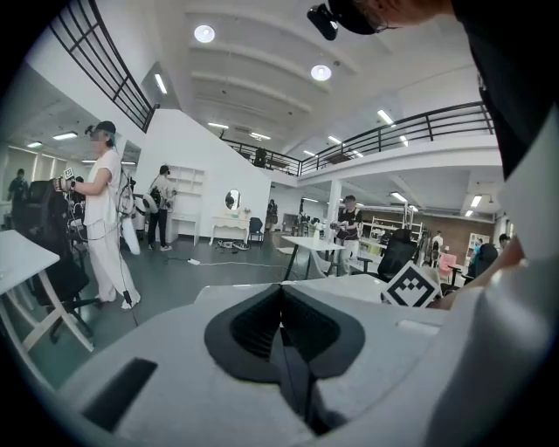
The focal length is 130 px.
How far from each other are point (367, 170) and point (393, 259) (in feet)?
8.044

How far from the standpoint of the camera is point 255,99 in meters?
4.680

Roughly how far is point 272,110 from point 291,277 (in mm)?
7189

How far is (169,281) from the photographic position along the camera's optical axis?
1.420 m

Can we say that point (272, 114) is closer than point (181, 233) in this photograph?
No

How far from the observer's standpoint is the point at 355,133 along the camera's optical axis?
5.308m

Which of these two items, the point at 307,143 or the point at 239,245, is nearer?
the point at 239,245

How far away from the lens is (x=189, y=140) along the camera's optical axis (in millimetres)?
2789

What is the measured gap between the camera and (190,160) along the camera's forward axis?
2908mm

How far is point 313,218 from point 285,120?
18.808 ft

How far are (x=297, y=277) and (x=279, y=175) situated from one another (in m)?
4.350

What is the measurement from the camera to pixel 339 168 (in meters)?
3.629

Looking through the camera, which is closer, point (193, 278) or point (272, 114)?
point (193, 278)

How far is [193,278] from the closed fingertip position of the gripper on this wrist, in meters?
2.180

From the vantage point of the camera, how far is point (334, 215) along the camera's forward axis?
12.746 feet

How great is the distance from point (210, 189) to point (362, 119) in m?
6.562

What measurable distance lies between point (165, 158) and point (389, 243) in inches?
199.10

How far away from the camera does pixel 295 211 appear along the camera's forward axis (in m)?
7.256

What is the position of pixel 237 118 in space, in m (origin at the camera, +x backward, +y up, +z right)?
(-5.917, 5.553, -2.354)

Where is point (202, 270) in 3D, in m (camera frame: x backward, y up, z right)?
(-1.943, -0.834, -1.310)

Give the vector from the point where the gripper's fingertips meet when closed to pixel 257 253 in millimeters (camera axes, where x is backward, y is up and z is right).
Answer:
(-3100, -776, -591)

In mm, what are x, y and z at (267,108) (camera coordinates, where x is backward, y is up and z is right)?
(-5273, 5446, -627)

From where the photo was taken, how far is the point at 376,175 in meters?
2.822

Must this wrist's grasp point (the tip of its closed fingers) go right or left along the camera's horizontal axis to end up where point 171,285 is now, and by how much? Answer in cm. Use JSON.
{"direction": "left", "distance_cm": 146.2}

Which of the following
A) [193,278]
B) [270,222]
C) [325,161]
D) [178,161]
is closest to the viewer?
[193,278]

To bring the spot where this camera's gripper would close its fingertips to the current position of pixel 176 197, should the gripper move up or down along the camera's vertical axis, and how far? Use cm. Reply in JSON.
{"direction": "up", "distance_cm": 64.8}

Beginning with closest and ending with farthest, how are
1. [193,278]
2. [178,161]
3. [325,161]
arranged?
[193,278] < [178,161] < [325,161]
